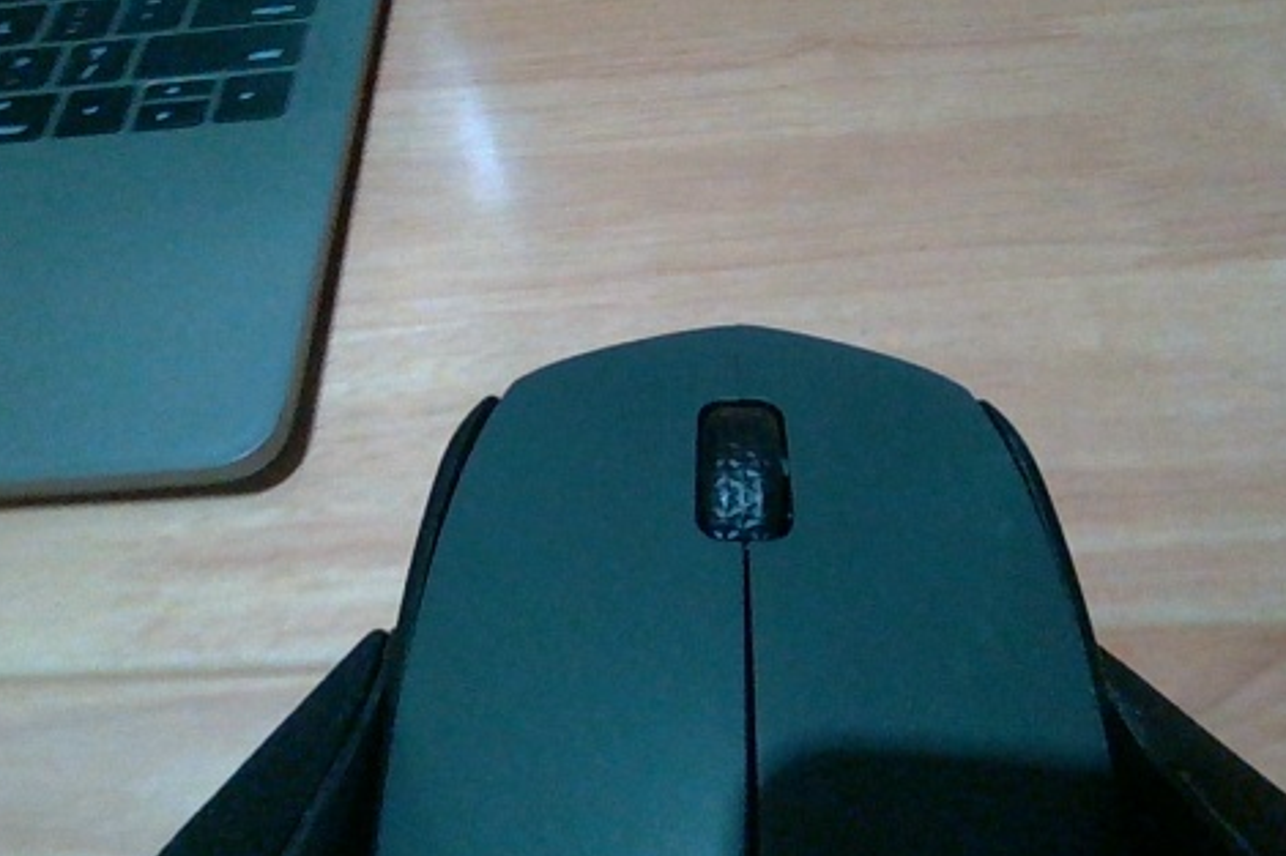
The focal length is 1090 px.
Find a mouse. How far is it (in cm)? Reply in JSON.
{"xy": [751, 764], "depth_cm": 7.6}
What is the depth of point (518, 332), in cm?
20.9
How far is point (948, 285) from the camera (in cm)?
20.2
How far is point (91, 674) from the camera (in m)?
0.177
